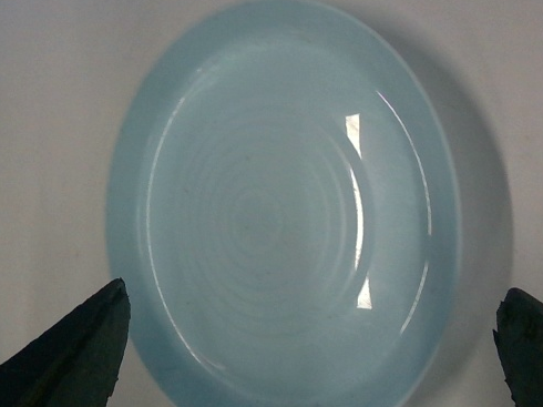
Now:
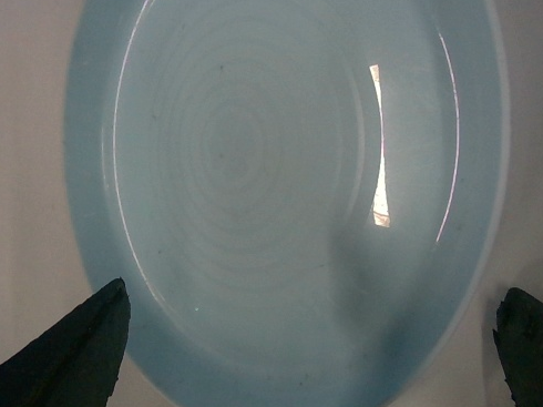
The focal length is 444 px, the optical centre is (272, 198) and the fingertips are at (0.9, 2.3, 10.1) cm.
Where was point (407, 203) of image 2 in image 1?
[394, 271]
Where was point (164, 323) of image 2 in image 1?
[192, 363]
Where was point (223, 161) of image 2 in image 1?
[248, 232]
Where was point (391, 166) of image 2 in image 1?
[382, 245]
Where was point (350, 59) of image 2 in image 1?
[351, 163]
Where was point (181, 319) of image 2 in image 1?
[207, 360]
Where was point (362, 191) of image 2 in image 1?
[361, 262]
